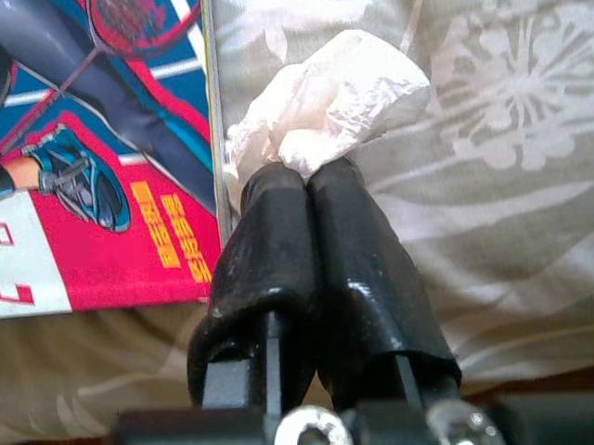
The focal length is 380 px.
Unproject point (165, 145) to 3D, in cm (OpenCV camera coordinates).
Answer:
(-4.1, -2.5, 11.7)

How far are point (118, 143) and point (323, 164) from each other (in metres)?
0.070

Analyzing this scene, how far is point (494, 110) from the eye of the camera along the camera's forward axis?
11.8 centimetres

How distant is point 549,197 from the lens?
122mm

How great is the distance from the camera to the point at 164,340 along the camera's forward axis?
14.8 cm

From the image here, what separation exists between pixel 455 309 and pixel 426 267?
2.2 centimetres

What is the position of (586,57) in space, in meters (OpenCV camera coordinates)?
(0.090, -0.051, 0.114)

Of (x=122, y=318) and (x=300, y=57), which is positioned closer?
(x=300, y=57)

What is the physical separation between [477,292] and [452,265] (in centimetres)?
1.5

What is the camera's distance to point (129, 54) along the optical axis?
117mm

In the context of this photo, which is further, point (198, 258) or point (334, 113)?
point (198, 258)

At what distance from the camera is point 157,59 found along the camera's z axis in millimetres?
116

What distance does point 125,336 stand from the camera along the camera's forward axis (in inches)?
5.87

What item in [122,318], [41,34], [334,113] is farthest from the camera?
[122,318]

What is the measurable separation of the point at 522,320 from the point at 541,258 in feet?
0.087

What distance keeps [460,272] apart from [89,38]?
0.146 meters

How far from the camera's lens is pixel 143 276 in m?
0.126

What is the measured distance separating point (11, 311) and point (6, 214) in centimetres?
3.3

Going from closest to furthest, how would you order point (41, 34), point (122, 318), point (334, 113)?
1. point (334, 113)
2. point (41, 34)
3. point (122, 318)

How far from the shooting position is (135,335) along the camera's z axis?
0.487 feet

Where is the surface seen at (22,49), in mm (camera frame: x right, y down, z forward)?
(-88, -57, 120)

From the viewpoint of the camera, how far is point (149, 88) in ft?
0.383

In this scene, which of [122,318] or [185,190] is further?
[122,318]
